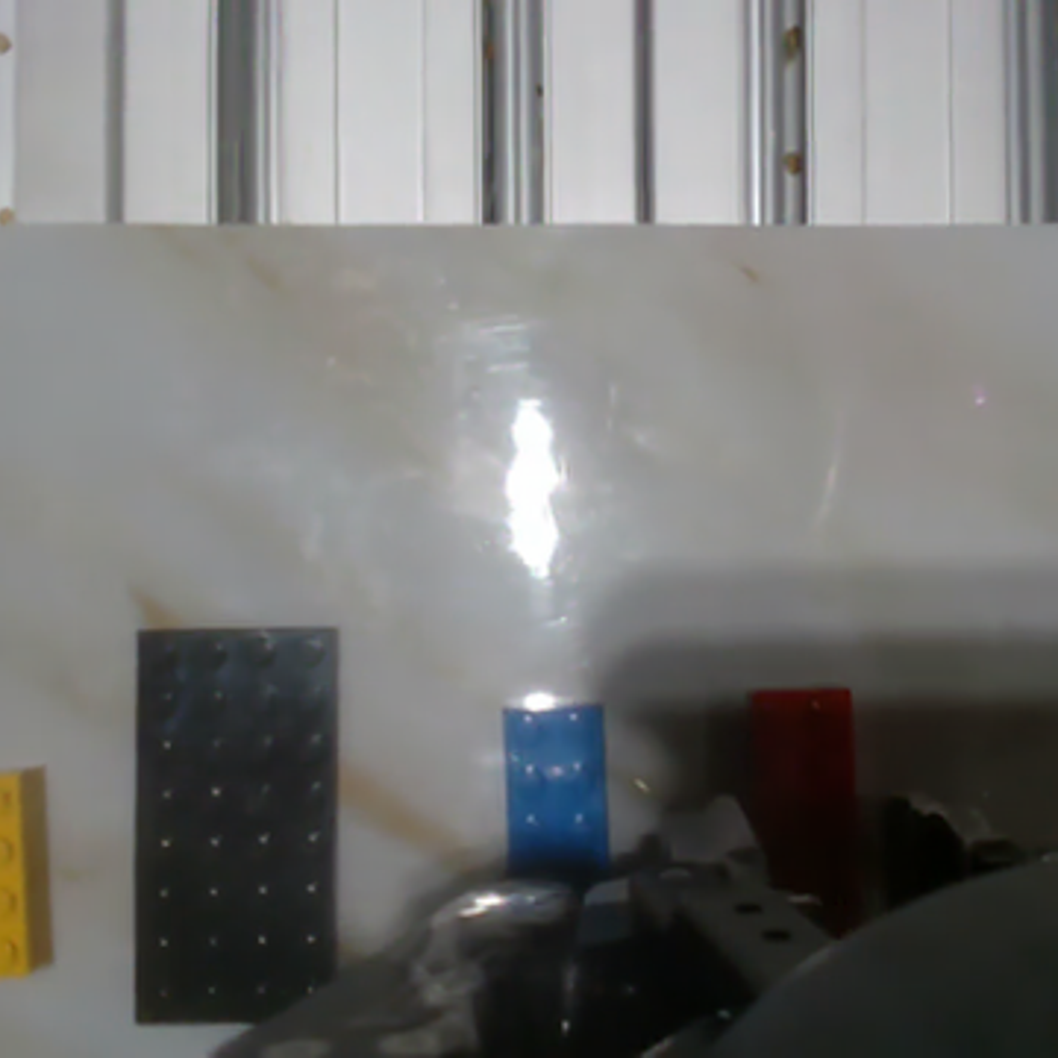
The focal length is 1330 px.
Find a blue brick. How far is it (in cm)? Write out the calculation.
Pixel: (559, 789)
Endpoints: (507, 789), (607, 786)
Size in the image = √((607 − 507)² + (789 − 786)²) = 100 px
Physical size ≈ 1.6 cm
Distance from the camera = focal length × physical size ÷ size in the image = 1330 × 1.6 ÷ 100 = 21.3 cm
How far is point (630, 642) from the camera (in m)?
0.223
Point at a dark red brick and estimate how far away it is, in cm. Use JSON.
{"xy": [806, 800], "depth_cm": 21.4}
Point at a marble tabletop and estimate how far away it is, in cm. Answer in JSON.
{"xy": [865, 442], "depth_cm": 22.6}
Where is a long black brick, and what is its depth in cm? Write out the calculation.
Pixel: (236, 821)
Endpoints: (136, 825), (336, 825)
Size in the image = 336 − 136 = 200 px
Physical size ≈ 3.2 cm
Distance from the camera = focal length × physical size ÷ size in the image = 1330 × 3.2 ÷ 200 = 21.3 cm
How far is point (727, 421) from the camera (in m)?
0.225
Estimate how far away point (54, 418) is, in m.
0.223
